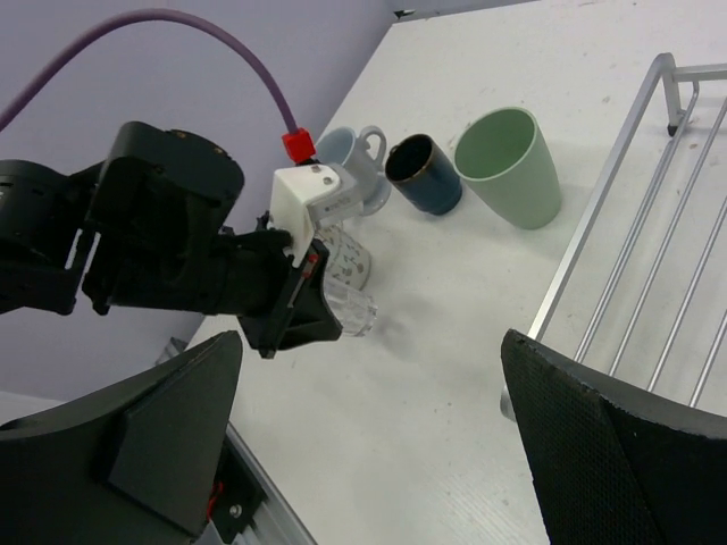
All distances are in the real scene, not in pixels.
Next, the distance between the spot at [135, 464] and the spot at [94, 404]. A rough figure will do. about 14 mm
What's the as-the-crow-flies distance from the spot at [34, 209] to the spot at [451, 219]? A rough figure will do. about 393 mm
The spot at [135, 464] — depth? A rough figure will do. about 84 mm
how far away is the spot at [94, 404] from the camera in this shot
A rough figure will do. about 84 mm
